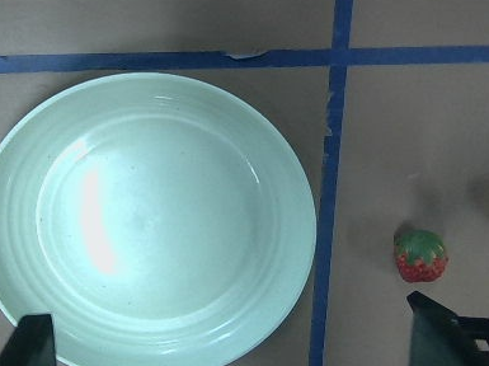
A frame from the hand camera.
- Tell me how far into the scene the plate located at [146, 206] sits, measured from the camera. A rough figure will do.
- I'd say 36 centimetres.
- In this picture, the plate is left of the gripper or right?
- Easy: left.
